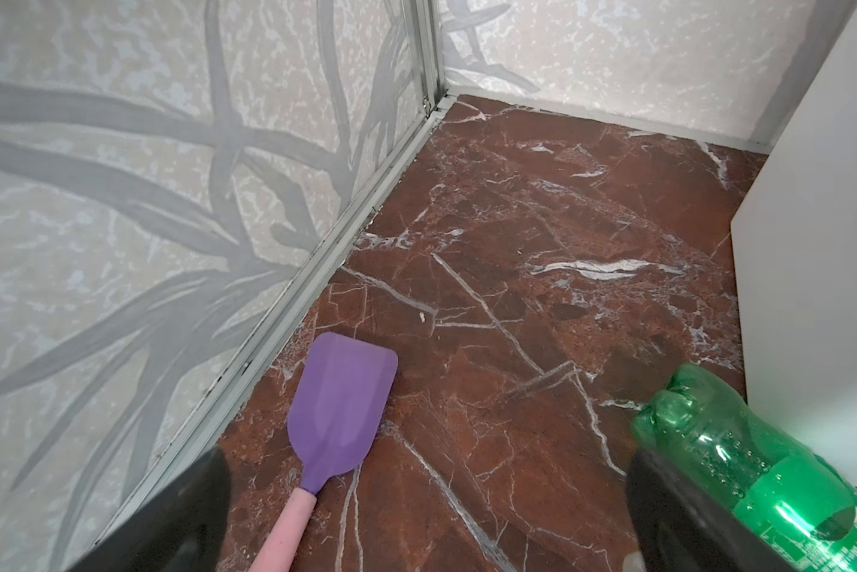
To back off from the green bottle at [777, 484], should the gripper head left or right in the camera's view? left
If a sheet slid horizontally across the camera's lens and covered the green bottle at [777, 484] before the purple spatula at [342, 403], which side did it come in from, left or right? right
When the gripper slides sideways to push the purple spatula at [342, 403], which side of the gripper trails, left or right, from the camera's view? right
